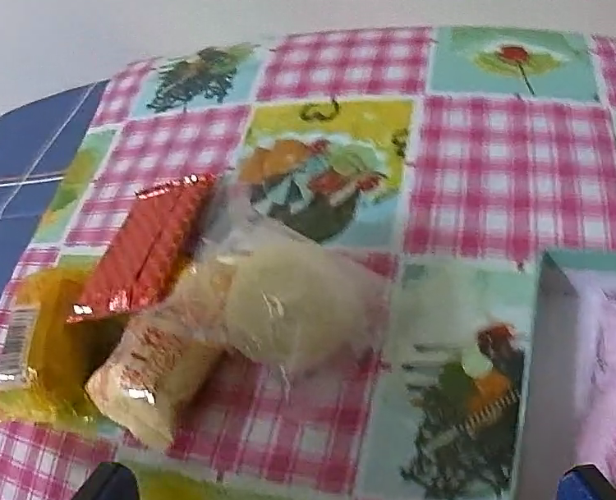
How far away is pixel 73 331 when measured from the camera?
0.251 metres

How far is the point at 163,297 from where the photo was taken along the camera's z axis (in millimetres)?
242

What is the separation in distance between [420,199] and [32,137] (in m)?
0.442

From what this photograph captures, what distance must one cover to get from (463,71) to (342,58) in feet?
0.295

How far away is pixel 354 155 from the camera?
0.303 metres

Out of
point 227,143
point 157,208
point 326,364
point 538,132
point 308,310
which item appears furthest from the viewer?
point 227,143

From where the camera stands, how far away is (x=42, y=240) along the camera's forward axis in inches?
14.10

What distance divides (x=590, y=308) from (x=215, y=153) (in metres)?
0.255

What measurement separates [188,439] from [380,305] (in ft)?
0.370

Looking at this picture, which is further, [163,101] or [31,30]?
[31,30]

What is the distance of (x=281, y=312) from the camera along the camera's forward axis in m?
0.210

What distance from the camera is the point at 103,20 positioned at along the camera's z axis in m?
0.443

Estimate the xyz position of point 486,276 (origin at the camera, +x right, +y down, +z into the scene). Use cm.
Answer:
(8.6, 1.2, 23.4)

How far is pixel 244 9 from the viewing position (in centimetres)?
39.5

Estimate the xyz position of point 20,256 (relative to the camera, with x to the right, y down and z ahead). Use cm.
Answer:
(-23.1, -0.2, 35.9)

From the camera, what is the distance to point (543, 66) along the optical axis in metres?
0.305

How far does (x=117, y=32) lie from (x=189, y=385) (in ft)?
1.286

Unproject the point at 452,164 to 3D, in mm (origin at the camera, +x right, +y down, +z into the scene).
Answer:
(81, -50, 278)

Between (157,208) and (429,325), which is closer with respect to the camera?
(429,325)

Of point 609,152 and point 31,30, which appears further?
point 31,30

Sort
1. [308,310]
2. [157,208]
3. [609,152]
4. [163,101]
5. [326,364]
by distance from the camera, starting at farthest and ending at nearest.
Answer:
[163,101]
[157,208]
[609,152]
[326,364]
[308,310]

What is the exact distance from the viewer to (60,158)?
1.432 ft

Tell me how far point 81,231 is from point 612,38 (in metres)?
0.420
